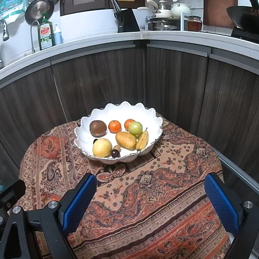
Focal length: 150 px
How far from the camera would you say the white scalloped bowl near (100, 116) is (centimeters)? Approx. 55.5 cm.
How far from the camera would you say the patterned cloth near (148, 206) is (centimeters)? Approx. 30.2 cm.
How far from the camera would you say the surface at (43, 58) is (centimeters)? Approx. 46.1 cm.
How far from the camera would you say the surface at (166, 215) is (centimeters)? Approx. 27.7 cm.
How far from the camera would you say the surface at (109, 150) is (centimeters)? Approx. 41.8 cm.
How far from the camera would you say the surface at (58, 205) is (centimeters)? Approx. 7.3 cm.
